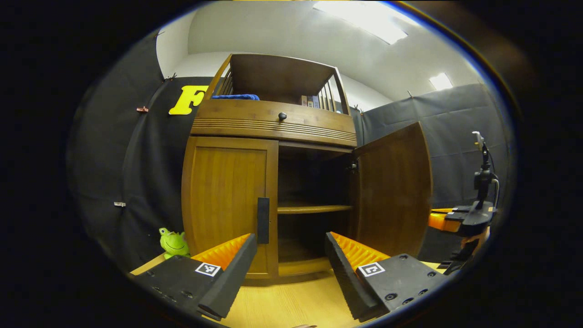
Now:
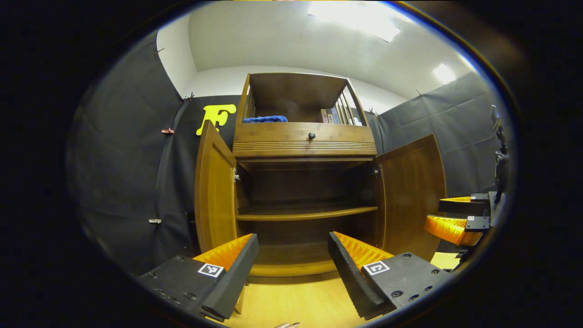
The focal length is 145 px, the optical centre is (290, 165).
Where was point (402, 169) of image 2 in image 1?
[385, 164]
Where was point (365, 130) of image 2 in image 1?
[346, 118]
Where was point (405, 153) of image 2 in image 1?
[390, 146]
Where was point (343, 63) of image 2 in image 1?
[336, 58]
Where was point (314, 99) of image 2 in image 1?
[297, 85]
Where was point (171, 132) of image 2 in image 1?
[146, 111]
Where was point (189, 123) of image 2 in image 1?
[164, 102]
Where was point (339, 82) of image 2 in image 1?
[326, 70]
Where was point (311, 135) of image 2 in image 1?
[282, 116]
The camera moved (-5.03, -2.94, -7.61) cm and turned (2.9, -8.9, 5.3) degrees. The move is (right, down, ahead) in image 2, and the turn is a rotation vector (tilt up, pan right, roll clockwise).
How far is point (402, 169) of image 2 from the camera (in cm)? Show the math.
Match in image 1: (385, 164)
Lens distortion: too large to triangulate
Depth by eye ≈ 38.5 cm
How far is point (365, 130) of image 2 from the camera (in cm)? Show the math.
Match in image 1: (346, 118)
Lens distortion: too large to triangulate
Depth by eye ≈ 56.4 cm
